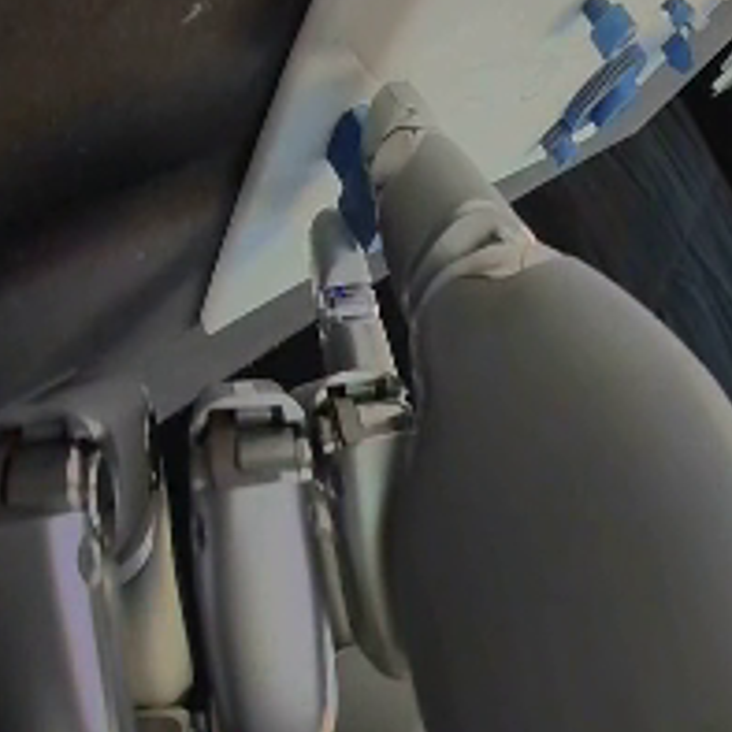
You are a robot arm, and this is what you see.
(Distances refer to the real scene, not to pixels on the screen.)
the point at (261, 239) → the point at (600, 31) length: 0.110 m
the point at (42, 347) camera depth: 0.121 m
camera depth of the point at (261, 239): 0.151 m
